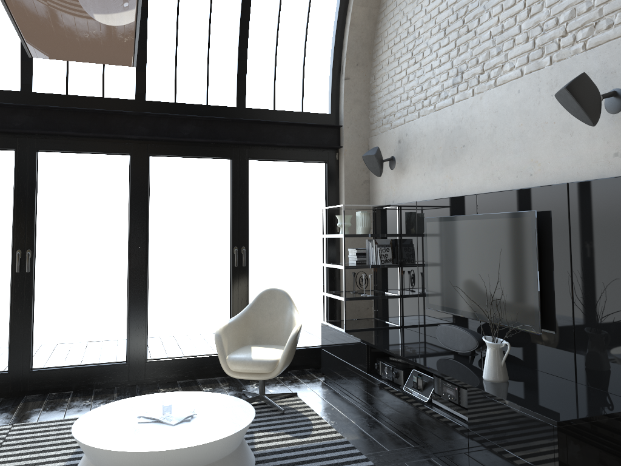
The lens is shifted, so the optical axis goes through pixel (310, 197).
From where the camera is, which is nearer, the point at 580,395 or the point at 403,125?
the point at 580,395

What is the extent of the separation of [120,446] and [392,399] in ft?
6.45

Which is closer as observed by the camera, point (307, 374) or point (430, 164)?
point (430, 164)

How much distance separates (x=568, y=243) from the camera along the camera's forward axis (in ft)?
10.5

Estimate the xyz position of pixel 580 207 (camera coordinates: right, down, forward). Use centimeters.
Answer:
(157, 5, 312)

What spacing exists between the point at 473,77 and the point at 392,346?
221 cm

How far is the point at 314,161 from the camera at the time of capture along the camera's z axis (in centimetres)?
593

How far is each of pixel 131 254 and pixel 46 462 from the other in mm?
2158

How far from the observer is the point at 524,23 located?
3.71 meters

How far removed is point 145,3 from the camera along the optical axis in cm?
523

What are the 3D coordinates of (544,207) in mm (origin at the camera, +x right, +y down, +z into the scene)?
(1476, 57, 3380)

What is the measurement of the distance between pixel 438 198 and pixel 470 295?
3.31 ft

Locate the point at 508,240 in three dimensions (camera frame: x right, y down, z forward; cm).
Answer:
(133, 28, 360)

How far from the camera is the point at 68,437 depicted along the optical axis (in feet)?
12.4

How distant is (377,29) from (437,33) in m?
1.25

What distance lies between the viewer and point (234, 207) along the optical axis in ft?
18.3

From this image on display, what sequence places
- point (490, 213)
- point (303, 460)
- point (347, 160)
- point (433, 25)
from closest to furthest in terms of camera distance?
point (303, 460) → point (490, 213) → point (433, 25) → point (347, 160)

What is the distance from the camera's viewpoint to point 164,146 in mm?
5392

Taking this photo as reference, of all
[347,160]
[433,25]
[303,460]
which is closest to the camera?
[303,460]

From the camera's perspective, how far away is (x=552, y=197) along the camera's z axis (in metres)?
3.32

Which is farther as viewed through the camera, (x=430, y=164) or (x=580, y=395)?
(x=430, y=164)

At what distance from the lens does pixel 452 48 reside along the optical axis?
14.9ft

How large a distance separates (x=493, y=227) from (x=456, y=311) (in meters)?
0.79
